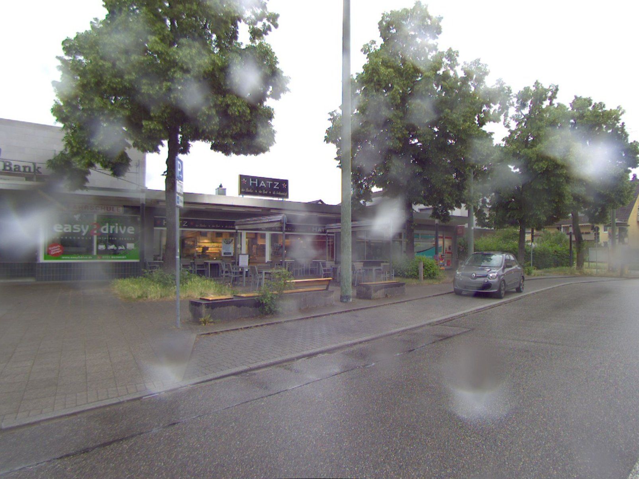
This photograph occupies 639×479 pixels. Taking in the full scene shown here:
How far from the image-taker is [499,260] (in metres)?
14.2

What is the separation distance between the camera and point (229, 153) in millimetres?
16663

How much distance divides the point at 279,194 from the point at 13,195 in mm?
11504

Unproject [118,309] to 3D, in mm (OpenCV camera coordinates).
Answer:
(-4750, 1596, 9327)

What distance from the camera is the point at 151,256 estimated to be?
1899 centimetres

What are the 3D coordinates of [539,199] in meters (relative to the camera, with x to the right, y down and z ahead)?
(12.91, -2.26, 23.02)

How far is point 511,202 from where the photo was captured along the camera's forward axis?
24.0 metres

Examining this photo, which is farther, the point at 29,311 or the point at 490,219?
the point at 490,219

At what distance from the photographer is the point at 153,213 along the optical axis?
18914 millimetres

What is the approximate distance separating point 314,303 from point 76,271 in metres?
12.4

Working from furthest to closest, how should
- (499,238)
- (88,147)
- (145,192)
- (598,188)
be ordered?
(499,238), (598,188), (145,192), (88,147)

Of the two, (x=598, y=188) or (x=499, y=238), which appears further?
(x=499, y=238)

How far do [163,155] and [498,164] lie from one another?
18.4 meters

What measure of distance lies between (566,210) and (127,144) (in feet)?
105

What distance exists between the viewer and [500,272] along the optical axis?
13.4 meters

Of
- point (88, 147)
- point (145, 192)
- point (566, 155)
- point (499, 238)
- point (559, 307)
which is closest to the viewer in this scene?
point (559, 307)

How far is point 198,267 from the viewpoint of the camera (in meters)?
19.9

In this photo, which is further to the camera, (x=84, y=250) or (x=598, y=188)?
(x=598, y=188)

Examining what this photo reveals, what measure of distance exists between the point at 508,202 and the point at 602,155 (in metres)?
8.14

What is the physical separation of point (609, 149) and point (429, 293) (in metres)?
24.3

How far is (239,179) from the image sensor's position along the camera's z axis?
20.0m

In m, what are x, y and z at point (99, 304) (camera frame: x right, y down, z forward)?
(-5.60, 1.59, 10.02)

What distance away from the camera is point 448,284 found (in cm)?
1567
